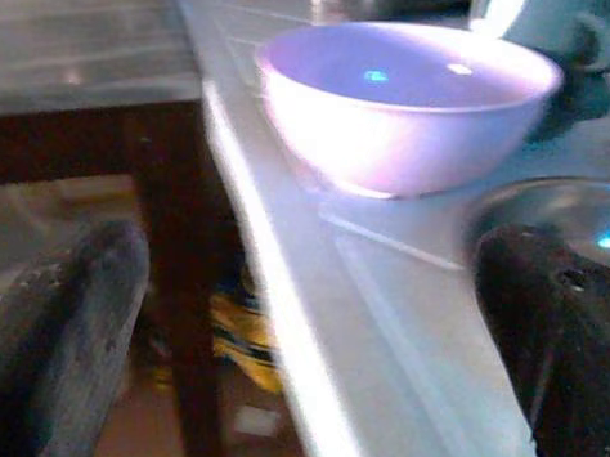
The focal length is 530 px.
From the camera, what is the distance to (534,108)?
23.4cm

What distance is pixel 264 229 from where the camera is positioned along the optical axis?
266mm

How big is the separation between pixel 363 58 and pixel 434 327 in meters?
0.18

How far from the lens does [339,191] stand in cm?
27.7

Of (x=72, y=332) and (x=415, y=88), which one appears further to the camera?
(x=415, y=88)

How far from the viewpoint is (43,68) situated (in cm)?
41.8

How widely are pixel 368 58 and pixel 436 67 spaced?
0.04 m

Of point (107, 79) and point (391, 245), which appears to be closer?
point (391, 245)

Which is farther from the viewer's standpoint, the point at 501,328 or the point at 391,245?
the point at 391,245

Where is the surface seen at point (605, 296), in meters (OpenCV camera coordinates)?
(0.041, 0.009, 0.073)

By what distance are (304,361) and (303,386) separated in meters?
0.01

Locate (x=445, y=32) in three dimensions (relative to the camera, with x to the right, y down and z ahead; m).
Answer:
(0.085, -0.119, 0.318)

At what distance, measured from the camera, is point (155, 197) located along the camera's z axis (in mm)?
465

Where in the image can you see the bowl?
[404,98]

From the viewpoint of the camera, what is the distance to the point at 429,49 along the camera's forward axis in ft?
1.04

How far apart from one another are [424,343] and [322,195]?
106mm

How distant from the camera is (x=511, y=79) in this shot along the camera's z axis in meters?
0.29

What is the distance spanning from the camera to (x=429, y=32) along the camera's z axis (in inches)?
12.60
